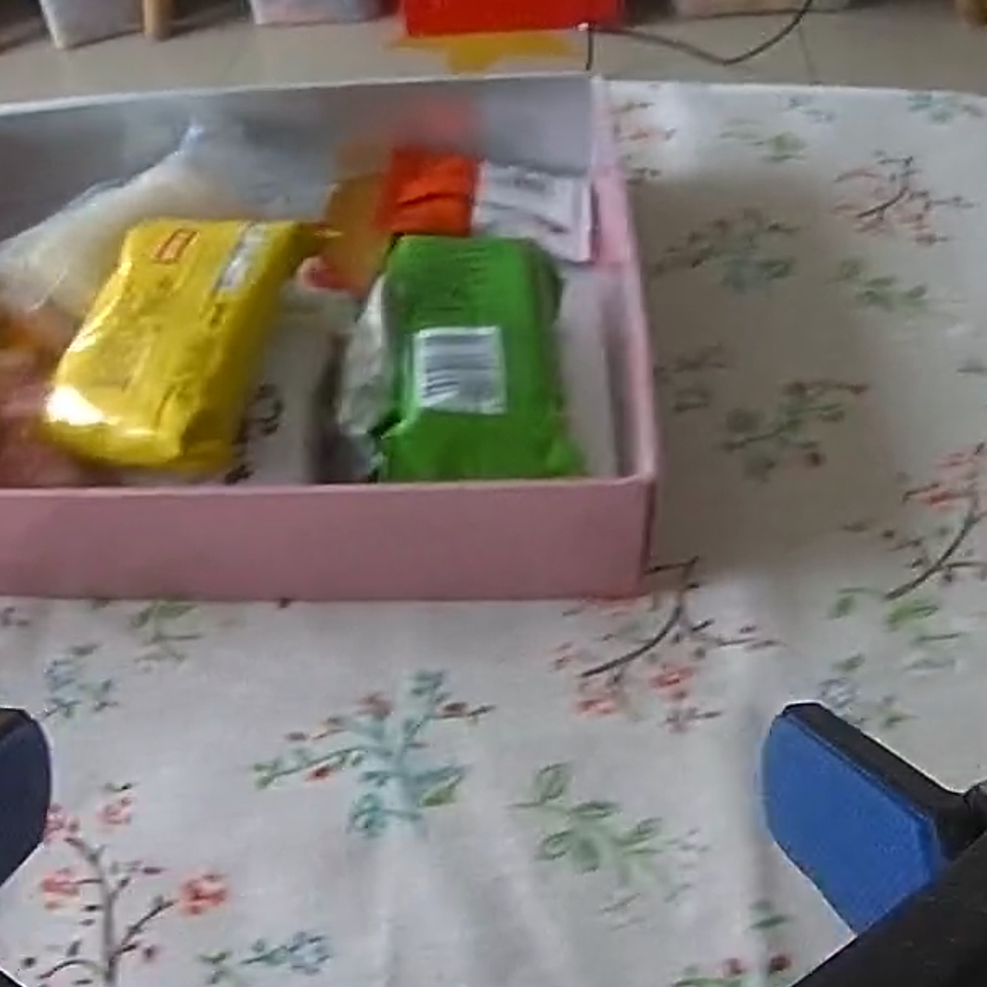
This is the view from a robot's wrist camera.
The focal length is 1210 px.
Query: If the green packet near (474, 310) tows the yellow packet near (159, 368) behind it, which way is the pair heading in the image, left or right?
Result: right
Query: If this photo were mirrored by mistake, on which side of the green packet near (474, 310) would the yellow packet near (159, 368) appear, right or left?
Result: right
